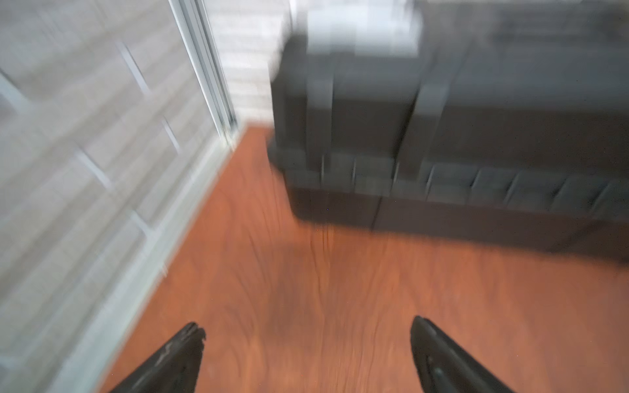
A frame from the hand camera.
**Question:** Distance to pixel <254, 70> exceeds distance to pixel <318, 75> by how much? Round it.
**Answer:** 10 inches

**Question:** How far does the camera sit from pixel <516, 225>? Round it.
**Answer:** 8 inches

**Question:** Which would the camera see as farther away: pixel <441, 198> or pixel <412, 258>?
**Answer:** pixel <412, 258>

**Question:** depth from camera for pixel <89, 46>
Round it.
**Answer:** 9 inches

